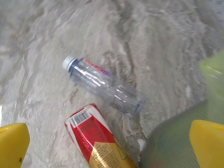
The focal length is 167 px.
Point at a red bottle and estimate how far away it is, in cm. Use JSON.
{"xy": [97, 136], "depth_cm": 25.6}
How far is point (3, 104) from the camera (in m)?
0.317
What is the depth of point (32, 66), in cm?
36.5
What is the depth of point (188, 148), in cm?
18.6
